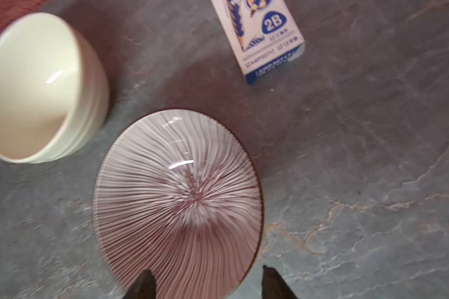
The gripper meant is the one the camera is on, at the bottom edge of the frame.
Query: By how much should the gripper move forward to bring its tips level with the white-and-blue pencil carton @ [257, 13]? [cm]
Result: 14.2
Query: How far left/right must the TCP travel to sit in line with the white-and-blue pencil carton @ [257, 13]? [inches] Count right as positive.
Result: +1.5
